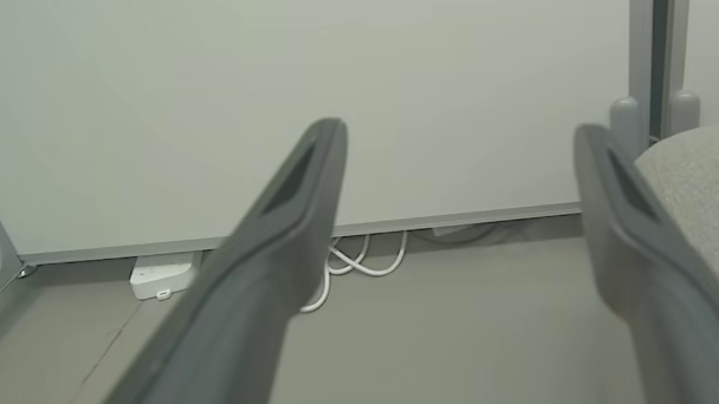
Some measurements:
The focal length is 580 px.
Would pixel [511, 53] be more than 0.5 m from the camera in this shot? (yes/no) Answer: yes
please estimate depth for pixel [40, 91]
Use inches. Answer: Approximately 33.6 in.
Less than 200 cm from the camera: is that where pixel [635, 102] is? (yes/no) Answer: yes
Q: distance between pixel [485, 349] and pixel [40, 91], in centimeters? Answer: Best guess: 68.9 cm.
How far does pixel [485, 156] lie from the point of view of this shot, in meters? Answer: Roughly 0.804 m.
